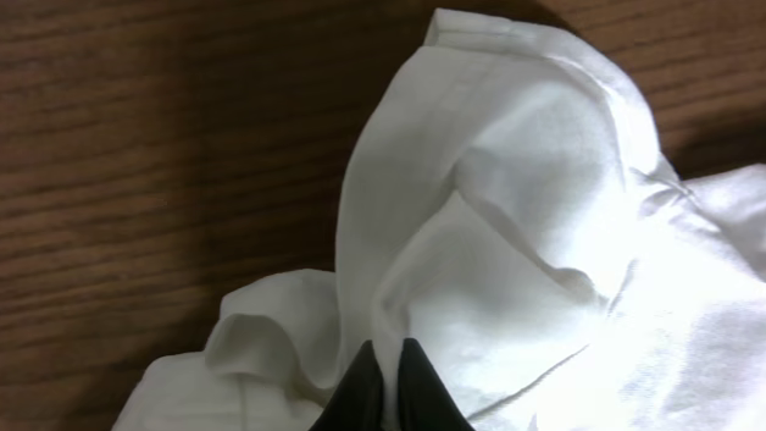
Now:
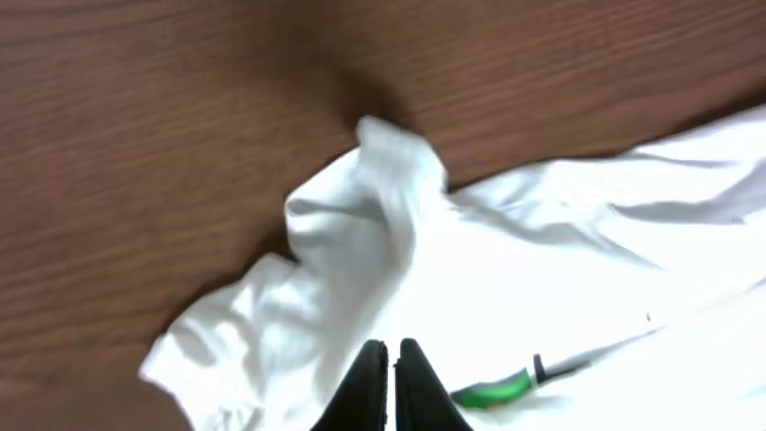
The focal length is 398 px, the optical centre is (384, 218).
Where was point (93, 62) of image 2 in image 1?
out of view
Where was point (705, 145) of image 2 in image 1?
out of view
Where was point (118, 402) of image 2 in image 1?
out of view
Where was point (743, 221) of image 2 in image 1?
out of view
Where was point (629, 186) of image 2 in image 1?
out of view
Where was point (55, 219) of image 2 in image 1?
out of view
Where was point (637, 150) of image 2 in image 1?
out of view
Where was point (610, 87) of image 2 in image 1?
out of view
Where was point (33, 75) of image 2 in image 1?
out of view
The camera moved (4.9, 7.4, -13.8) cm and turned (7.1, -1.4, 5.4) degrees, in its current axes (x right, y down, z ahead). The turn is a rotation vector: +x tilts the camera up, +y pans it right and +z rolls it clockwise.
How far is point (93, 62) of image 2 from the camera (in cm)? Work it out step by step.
In image 1: out of view, so can't triangulate
Estimated depth: about 24.1 cm
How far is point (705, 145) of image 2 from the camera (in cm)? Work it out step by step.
In image 1: out of view, so can't triangulate
Estimated depth: about 27.7 cm
